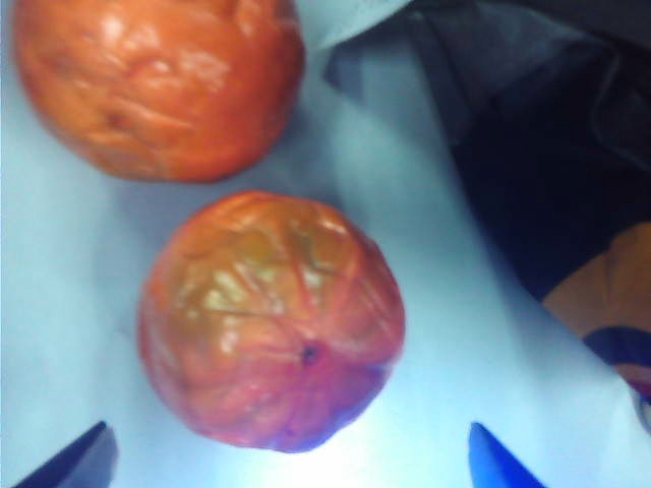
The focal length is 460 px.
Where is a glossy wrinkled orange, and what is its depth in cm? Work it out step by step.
Position in the image: (272, 325)
Edges: (185, 421), (351, 224)
Apparent size = √((351 - 185)² + (421 - 224)²) = 258 px
Actual size ≈ 6.6 cm
Depth = focal length · actual size / apparent size = 460 · 6.6 / 258 = 11.8 cm
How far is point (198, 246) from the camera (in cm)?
11.5
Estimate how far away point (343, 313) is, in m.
0.11
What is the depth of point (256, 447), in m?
0.12
